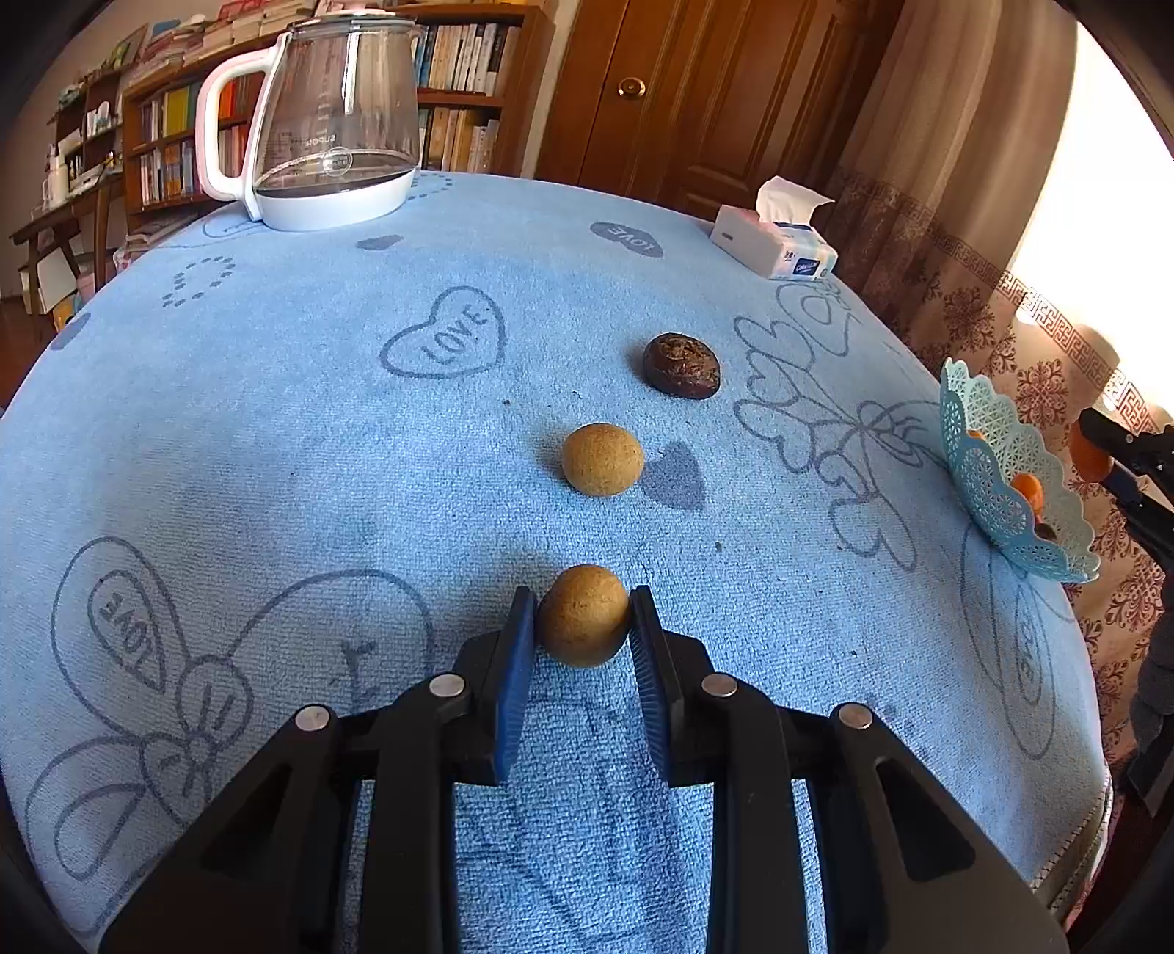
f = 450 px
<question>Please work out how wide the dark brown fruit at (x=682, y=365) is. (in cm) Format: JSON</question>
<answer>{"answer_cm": 3.8}</answer>
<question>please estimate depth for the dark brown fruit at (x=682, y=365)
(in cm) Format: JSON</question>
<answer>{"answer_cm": 20.7}</answer>
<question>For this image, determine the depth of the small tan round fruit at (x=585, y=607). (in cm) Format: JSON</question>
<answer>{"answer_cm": 11.1}</answer>
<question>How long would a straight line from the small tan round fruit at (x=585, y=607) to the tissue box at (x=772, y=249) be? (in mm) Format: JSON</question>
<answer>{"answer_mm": 415}</answer>
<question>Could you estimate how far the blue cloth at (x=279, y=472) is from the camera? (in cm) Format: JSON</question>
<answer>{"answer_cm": 13.5}</answer>
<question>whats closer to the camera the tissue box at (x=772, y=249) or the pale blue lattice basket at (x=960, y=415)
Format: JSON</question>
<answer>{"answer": "pale blue lattice basket"}</answer>
